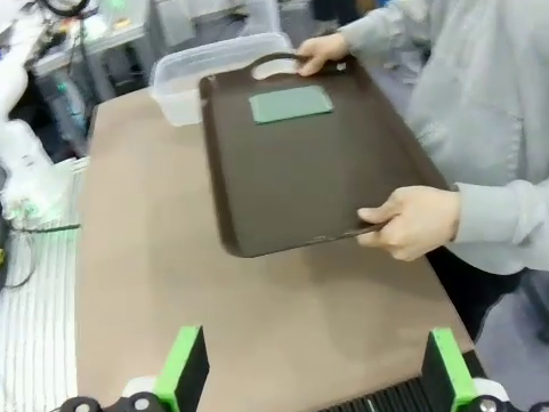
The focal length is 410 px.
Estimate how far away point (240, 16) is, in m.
3.13
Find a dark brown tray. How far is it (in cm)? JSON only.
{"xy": [292, 180], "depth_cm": 53.2}
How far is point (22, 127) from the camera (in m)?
0.82
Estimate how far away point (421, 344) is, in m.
0.56
